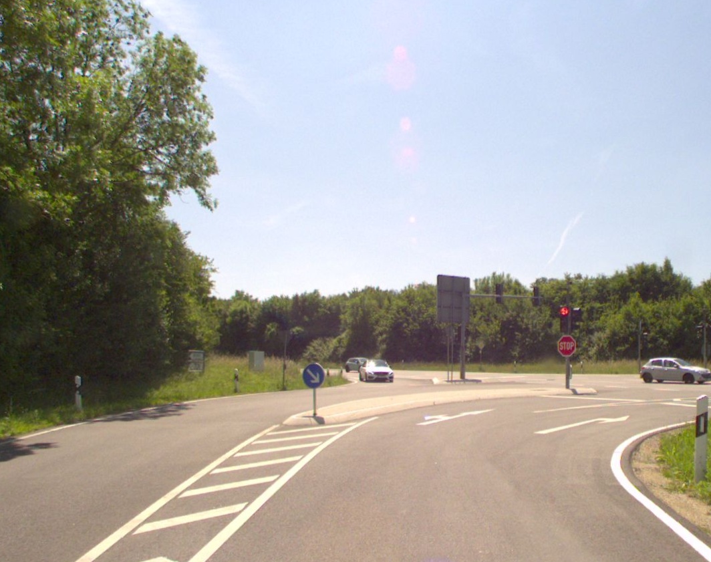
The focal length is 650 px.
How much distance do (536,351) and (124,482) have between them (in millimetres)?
67511

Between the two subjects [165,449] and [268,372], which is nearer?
[165,449]

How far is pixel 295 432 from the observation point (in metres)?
12.9

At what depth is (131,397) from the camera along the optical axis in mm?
23760

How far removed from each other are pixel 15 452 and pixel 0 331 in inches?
353

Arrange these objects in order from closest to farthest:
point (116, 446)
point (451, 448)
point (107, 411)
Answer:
point (451, 448), point (116, 446), point (107, 411)

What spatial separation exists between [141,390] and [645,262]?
6556cm

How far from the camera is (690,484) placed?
684 centimetres

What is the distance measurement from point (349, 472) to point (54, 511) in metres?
3.31

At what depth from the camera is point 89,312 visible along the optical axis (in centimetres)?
2338

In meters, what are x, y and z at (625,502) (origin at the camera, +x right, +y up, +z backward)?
(2.70, -2.17, -6.03)

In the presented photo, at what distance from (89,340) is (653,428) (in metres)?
18.3

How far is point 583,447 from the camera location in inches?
384

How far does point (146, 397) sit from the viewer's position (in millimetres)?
23923

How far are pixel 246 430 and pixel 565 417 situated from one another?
7442mm

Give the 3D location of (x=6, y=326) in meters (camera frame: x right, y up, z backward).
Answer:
(-9.59, -1.34, -19.06)

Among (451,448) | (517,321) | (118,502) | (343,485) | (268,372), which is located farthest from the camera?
(517,321)

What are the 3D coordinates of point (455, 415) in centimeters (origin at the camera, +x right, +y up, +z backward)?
(254, -335, -1577)

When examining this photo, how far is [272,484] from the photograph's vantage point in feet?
24.3

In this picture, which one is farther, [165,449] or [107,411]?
[107,411]

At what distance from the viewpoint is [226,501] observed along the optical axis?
6541 millimetres

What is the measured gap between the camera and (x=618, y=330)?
2639 inches
